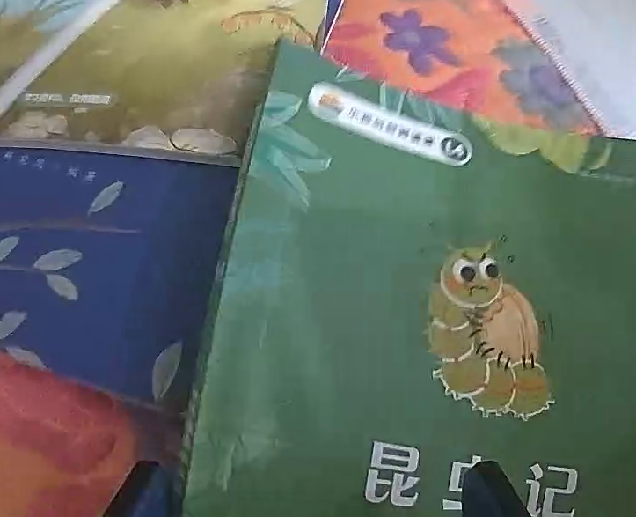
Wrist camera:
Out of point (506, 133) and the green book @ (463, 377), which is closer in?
green book @ (463, 377)
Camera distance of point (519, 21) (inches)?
8.4
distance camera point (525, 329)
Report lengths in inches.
5.5
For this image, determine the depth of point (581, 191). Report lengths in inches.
6.2
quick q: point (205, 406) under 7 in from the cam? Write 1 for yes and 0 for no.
1
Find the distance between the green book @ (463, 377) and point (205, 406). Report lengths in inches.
2.6
